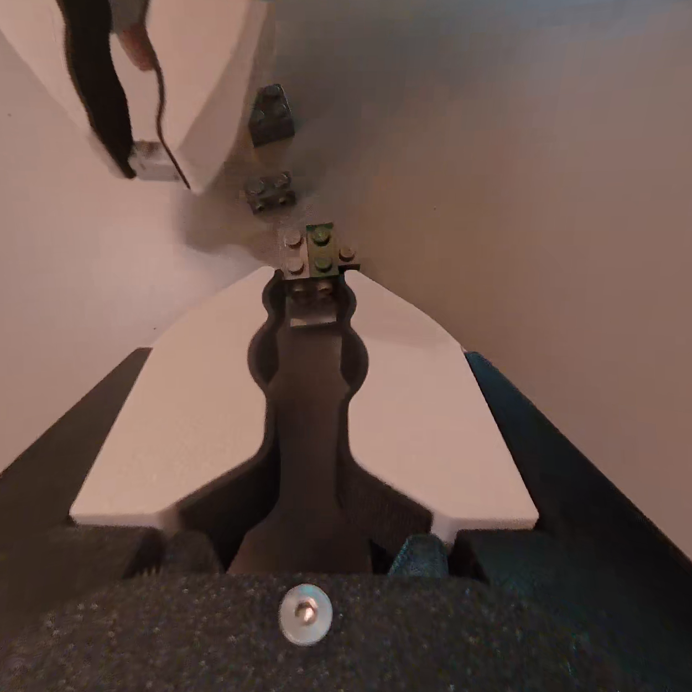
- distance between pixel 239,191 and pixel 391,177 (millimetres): 56
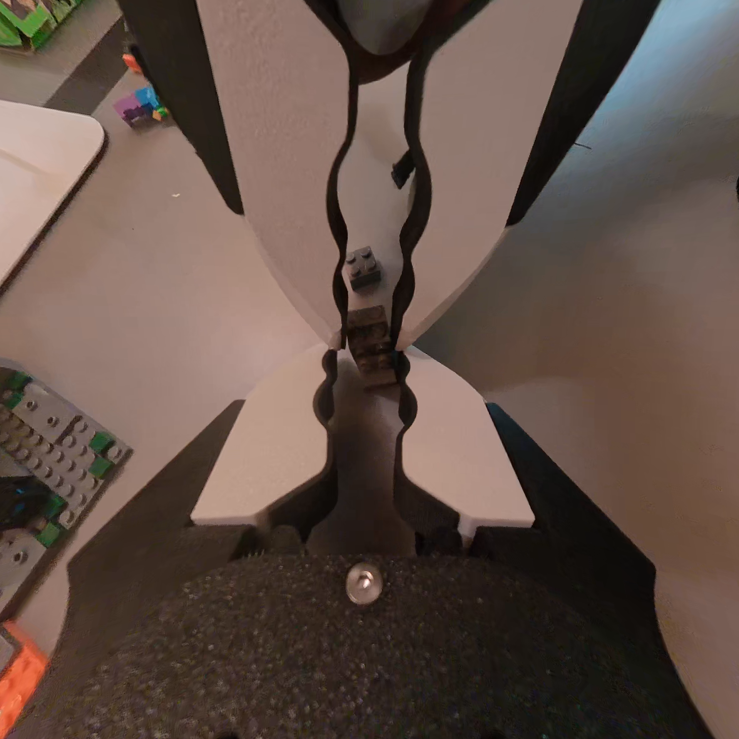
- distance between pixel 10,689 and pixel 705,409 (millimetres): 302
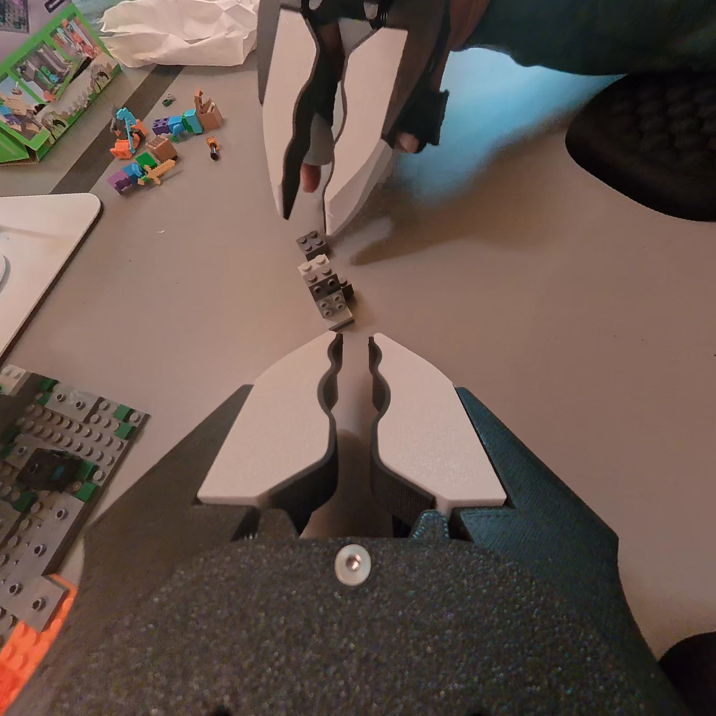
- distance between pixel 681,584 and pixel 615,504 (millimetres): 30
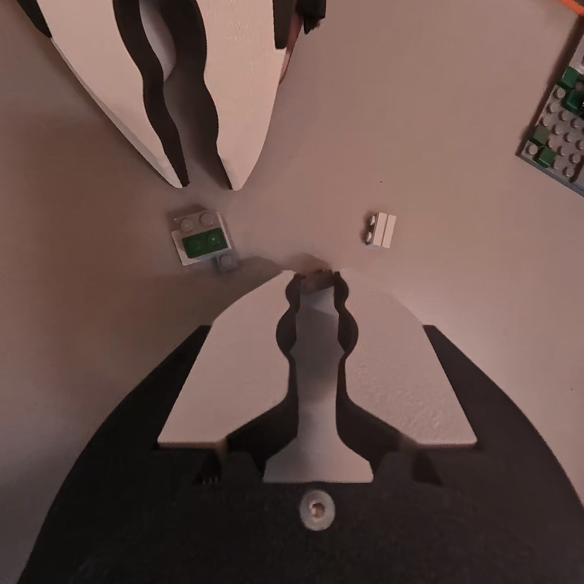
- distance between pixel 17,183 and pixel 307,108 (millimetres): 134
